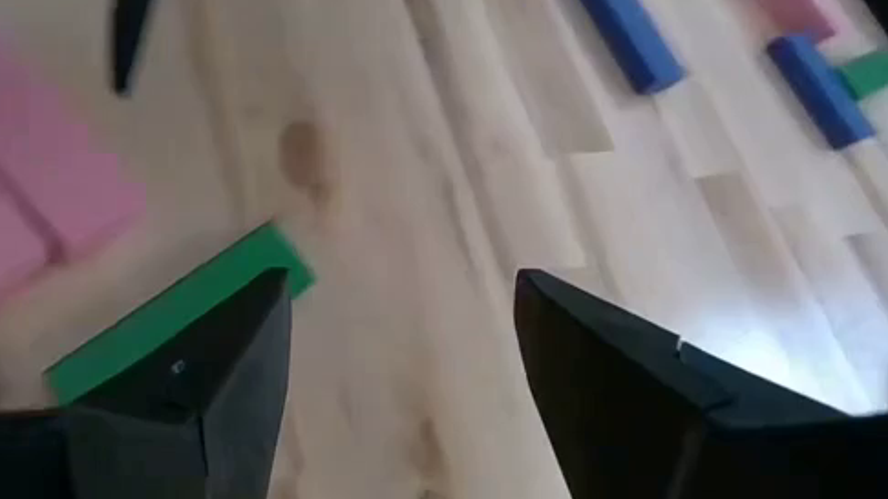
Sweeping left in the camera image, does the gripper travel toward or away from the blue block @ 653,70?
Answer: Away from
Suppose I flip the picture like a mirror. Where does the pink block @ 4,108 land relative to the blue block @ 653,70: right or left?
Answer: Right
If the gripper moved right, as seen from its wrist camera, would that carry it toward the pink block @ 4,108?
Answer: No
Reading the image line by line, starting at the top like a page of text, which of the pink block @ 4,108 or the green block @ 260,253 comes later?
Answer: The green block
Sorting the blue block @ 653,70 and the green block @ 260,253 by pixel row counted from the top, largest first, which ends up first in the list: the green block @ 260,253 or the blue block @ 653,70?
Answer: The green block
If the gripper's shell got scuffed by the green block @ 260,253, which side, right or left in the camera's view, would the scuff most likely be on?
Answer: Left
